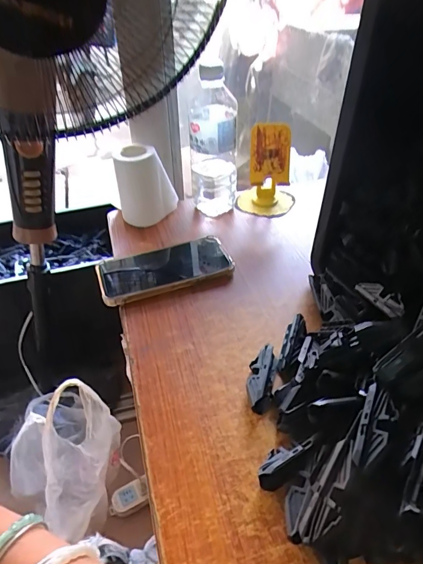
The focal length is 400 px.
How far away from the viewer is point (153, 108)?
586 mm

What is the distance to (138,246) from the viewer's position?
57.4cm

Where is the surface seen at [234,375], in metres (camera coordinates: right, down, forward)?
(0.023, 0.095, 0.406)

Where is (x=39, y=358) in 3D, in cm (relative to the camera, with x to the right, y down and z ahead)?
(-45.9, 20.4, 107.4)

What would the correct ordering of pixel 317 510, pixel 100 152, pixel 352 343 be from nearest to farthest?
pixel 317 510 → pixel 352 343 → pixel 100 152

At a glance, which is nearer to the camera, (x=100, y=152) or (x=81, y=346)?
(x=81, y=346)

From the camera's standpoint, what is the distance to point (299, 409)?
34.5 centimetres

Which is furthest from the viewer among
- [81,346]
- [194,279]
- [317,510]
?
[81,346]

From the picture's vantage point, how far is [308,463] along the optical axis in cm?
31.6

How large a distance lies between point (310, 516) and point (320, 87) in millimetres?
679

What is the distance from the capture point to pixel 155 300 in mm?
494

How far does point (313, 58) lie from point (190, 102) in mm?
268

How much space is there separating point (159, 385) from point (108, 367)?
0.781 meters

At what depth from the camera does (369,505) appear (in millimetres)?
284

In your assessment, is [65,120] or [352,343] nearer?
[352,343]

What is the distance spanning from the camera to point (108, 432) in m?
0.693

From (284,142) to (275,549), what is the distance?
518mm

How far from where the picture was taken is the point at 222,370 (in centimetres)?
41.2

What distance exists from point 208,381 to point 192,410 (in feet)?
0.121

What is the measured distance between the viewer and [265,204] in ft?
2.221

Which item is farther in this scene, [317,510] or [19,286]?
[19,286]

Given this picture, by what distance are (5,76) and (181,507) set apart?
495 millimetres

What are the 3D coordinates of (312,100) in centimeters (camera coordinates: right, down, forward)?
(18.0, -32.2, 71.6)
